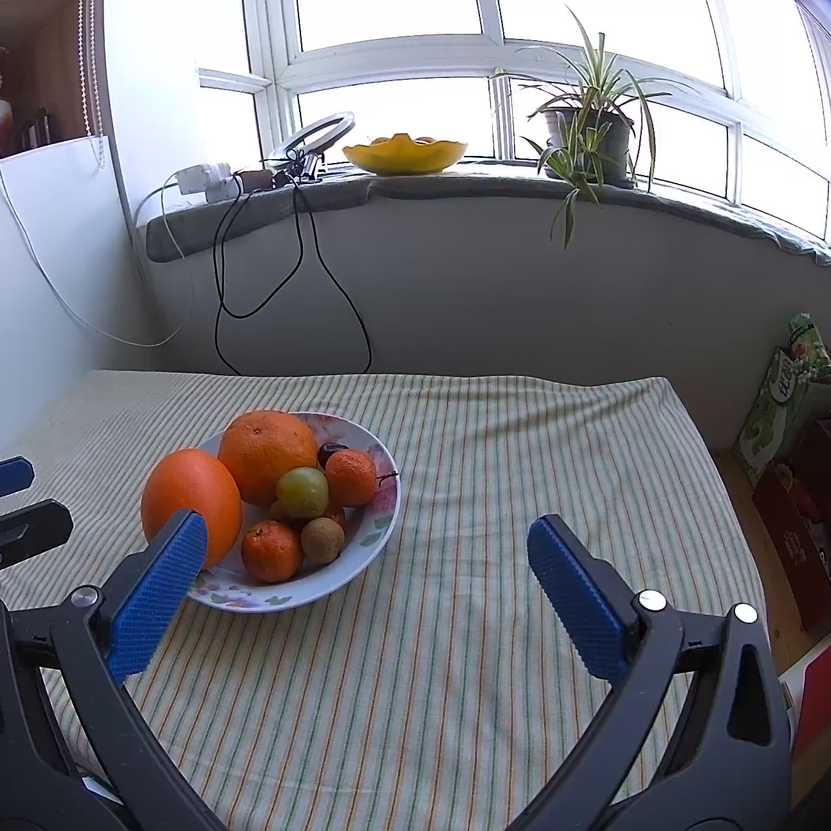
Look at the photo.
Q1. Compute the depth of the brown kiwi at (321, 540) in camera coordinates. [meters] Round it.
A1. The camera is 0.21 meters from the brown kiwi at (321, 540).

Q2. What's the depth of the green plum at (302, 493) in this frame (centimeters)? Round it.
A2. Close to 22 centimeters.

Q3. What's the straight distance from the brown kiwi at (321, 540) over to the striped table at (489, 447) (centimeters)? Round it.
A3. 16 centimeters or so.

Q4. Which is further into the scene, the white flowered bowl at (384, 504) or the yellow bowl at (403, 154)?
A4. The yellow bowl, by depth.

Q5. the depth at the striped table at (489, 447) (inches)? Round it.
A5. Maybe 12 inches.

